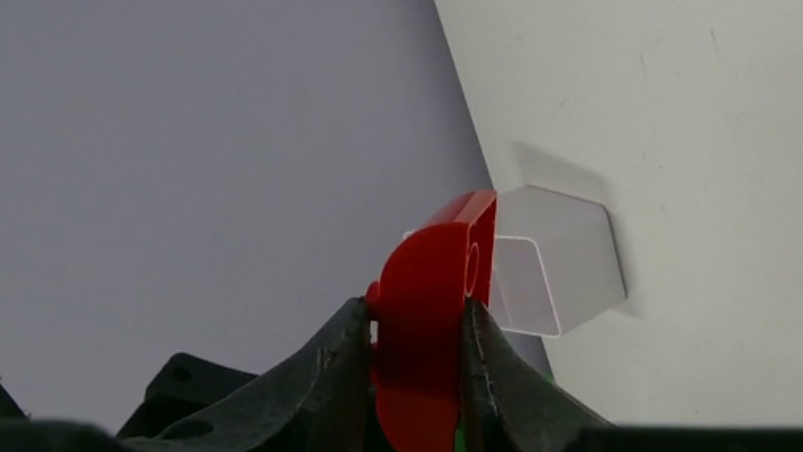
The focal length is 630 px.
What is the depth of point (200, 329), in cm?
67.9
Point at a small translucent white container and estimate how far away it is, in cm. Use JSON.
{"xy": [556, 280], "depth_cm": 50.5}
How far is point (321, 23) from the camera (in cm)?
67.2
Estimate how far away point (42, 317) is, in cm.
62.7
